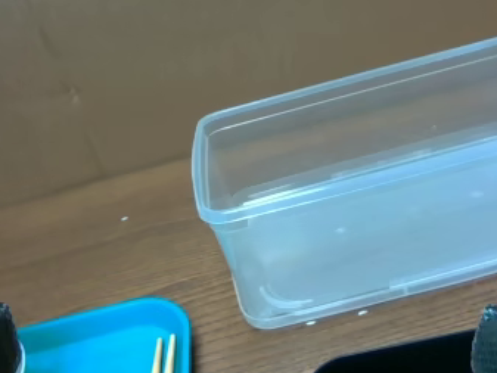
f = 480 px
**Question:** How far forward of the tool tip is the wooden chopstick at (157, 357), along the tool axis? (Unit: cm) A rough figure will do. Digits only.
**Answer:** 17

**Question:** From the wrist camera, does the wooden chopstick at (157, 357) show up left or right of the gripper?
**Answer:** left

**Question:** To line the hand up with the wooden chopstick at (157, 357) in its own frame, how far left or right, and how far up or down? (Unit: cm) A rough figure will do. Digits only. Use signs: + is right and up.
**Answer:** -6, -20

